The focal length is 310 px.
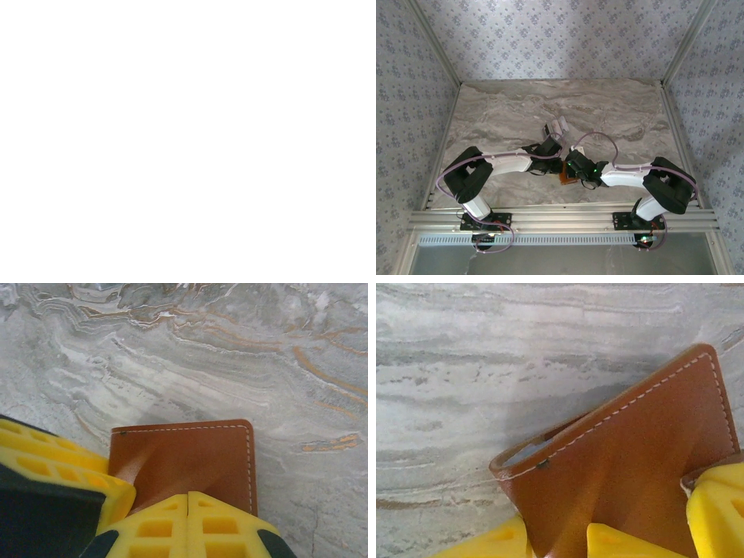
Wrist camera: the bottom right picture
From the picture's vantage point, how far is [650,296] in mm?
102

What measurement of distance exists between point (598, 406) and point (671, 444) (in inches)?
1.01

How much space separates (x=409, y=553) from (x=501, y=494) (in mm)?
30

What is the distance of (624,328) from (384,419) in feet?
0.249

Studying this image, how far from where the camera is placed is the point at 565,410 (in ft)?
0.317

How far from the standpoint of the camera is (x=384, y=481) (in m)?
0.080

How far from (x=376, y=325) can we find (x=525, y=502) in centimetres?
5.8

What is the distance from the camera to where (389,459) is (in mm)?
80

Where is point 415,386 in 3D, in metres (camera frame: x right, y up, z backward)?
(-0.038, 0.009, -0.079)

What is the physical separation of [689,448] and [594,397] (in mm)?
33

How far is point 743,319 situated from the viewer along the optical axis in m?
0.119

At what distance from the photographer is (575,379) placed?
3.80 inches

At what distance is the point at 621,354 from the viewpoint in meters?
0.101

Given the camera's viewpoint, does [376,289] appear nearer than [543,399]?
Yes

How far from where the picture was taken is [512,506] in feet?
0.312

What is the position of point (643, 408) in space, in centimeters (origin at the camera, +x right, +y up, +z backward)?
(2.4, 0.3, -8.7)

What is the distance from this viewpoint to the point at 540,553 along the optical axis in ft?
0.276

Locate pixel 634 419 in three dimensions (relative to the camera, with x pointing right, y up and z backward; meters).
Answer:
(0.021, 0.000, -0.087)

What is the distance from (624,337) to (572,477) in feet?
0.162

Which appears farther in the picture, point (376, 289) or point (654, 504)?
point (654, 504)
